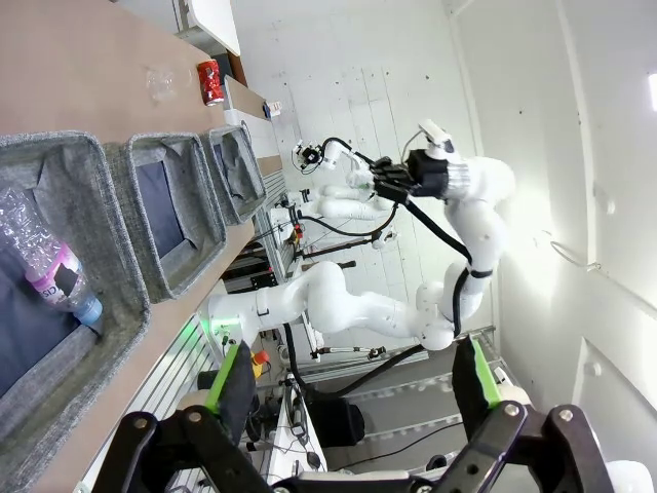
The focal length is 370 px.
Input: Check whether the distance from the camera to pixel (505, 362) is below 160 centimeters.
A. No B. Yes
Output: A. No
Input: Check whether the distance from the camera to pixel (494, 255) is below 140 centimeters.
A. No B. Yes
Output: B. Yes
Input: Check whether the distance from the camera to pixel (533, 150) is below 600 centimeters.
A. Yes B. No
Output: A. Yes
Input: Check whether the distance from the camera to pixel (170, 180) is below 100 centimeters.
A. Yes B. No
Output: A. Yes
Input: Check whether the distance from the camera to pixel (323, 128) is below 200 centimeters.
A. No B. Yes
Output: A. No
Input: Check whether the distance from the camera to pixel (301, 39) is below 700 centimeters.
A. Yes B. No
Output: A. Yes
